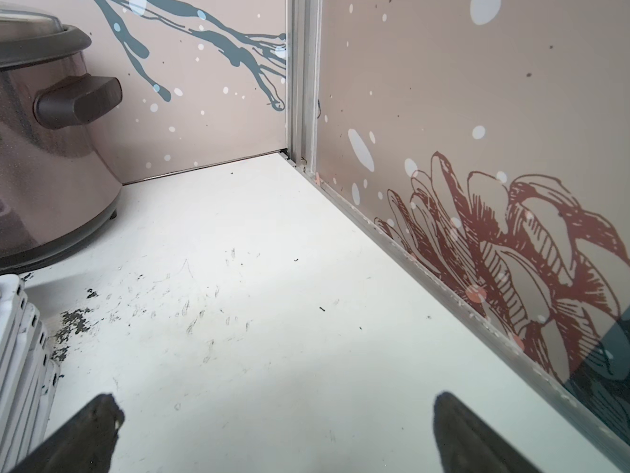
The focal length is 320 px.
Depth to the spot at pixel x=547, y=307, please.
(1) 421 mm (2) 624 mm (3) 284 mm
(3)
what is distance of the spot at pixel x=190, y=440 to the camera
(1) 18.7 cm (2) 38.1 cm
(1)
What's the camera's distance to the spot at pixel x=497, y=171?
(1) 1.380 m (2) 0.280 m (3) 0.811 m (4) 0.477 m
(2)
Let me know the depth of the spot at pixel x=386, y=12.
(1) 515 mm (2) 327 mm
(2)
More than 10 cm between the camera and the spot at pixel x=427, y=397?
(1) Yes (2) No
(1)
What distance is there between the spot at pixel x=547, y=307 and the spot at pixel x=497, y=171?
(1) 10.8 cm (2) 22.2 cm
(1)
